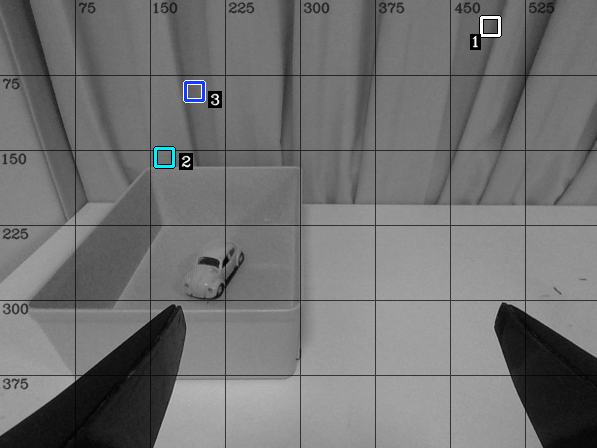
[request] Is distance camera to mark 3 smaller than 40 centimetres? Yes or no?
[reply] No
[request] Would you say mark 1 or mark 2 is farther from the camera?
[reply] Farther: mark 2
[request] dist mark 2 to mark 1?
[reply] Close to 51.9 centimetres.
